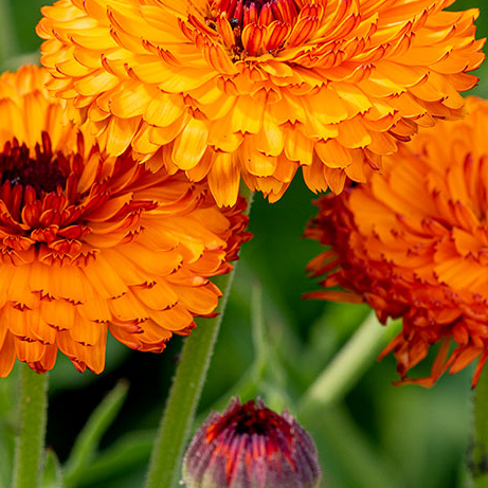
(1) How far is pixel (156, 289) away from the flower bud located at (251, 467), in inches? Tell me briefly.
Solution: Pixel (156, 289) and the flower bud located at (251, 467) are 1.3 inches apart.
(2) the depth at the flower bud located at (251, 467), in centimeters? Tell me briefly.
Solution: The flower bud located at (251, 467) sits 30.6 centimeters from the camera.
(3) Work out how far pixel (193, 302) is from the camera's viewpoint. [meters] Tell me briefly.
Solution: The depth of pixel (193, 302) is 0.295 meters.
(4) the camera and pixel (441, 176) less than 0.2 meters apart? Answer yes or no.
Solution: No.
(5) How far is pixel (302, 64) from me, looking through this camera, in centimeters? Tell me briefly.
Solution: From the viewpoint of this photo, pixel (302, 64) is 30.2 centimeters away.
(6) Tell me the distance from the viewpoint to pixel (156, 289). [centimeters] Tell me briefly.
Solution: The depth of pixel (156, 289) is 29.6 centimeters.
